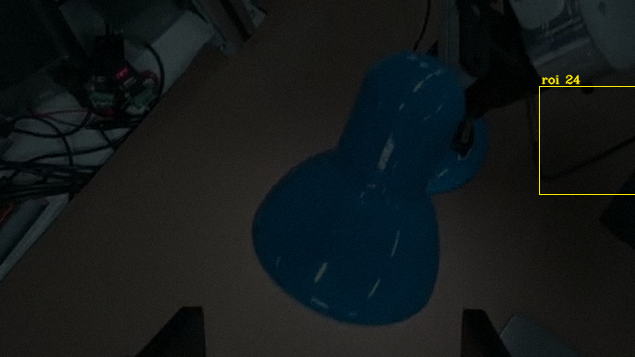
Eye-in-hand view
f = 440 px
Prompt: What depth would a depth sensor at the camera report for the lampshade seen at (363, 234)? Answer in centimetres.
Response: The lampshade seen at (363, 234) sits about 22.7 cm away.

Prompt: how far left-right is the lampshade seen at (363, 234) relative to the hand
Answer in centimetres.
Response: Best guess: 0.9 cm to the right.

